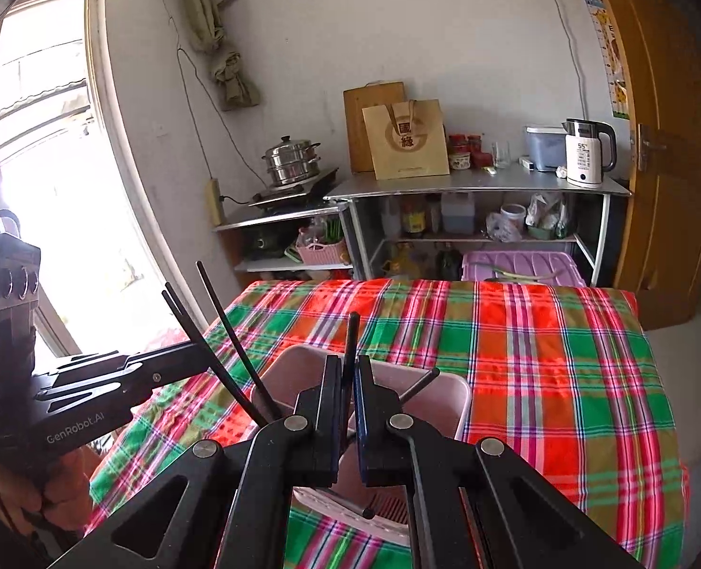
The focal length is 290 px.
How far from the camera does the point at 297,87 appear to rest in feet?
4.222

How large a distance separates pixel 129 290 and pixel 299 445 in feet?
13.191

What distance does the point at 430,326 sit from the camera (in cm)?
41.3

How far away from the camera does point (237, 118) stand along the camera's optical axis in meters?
1.401

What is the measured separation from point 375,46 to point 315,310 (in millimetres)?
1330

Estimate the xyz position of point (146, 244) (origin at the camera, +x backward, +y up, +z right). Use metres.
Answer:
(-1.101, 0.193, -0.940)

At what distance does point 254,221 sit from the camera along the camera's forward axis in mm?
1247

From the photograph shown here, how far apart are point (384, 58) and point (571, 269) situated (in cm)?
128.4

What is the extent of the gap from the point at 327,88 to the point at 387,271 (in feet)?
3.292

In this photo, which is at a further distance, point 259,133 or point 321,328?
point 259,133

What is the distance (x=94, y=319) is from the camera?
221.0cm

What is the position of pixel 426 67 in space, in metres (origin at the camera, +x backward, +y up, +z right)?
(-1.055, 1.014, 0.361)

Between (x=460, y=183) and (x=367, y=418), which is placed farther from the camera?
(x=460, y=183)

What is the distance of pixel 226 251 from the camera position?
1447mm

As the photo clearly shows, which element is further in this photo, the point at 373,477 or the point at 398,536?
the point at 398,536

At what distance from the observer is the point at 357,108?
4.098 ft

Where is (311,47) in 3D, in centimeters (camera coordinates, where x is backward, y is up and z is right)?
(-113.5, 122.9, -19.0)

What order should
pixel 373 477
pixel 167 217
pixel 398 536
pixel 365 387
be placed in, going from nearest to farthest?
pixel 373 477 → pixel 365 387 → pixel 398 536 → pixel 167 217

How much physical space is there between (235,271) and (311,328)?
119.8cm

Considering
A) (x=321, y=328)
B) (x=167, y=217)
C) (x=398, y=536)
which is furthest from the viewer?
(x=167, y=217)

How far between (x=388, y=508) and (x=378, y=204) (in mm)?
1285

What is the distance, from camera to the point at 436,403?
186 millimetres

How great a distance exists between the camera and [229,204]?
142.7 cm
